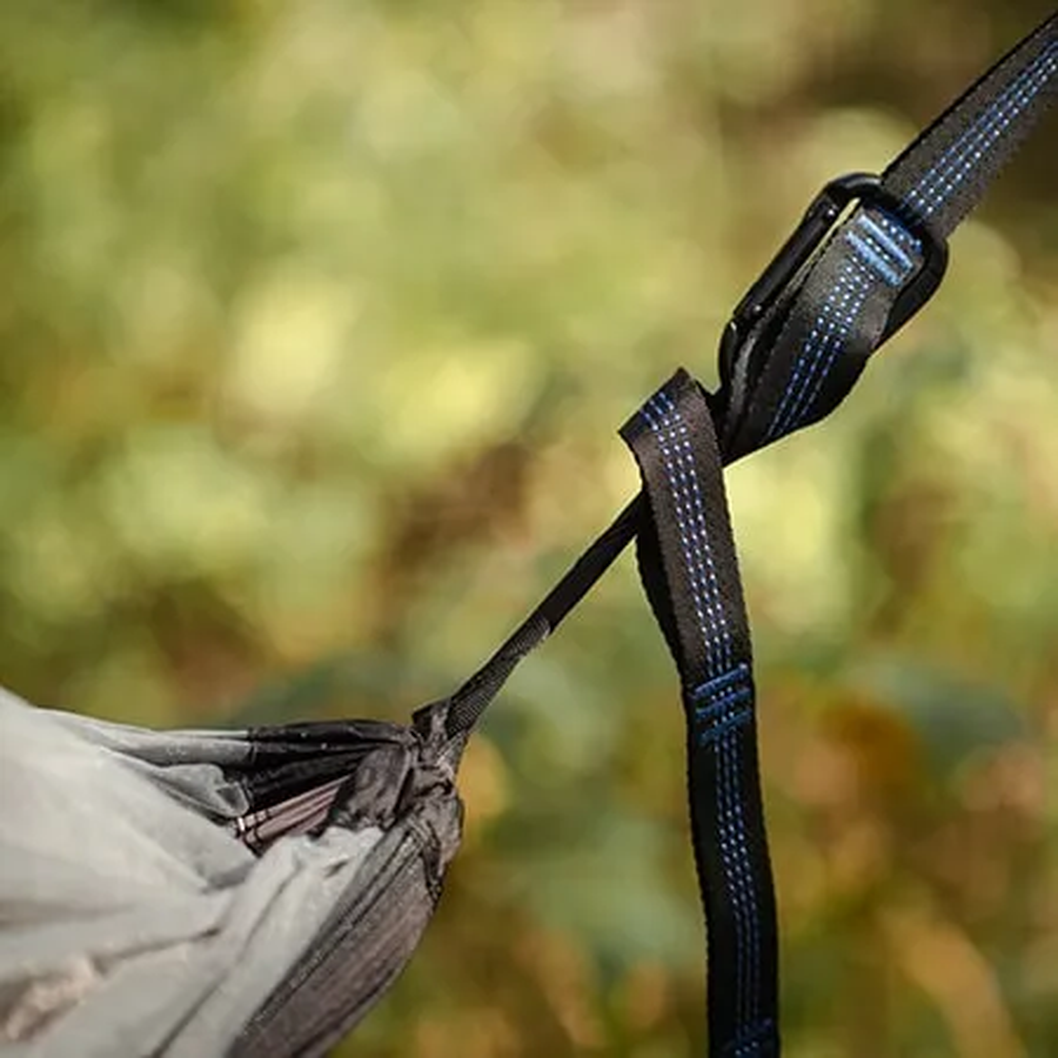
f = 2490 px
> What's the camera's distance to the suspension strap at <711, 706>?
The image puts the suspension strap at <711, 706> at a depth of 72.8 cm.
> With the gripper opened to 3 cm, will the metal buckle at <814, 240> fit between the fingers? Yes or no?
No
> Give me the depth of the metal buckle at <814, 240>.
Looking through the camera, the metal buckle at <814, 240> is about 72.6 cm away.
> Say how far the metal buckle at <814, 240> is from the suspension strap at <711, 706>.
Taking depth into account, the metal buckle at <814, 240> and the suspension strap at <711, 706> are 13.9 cm apart.
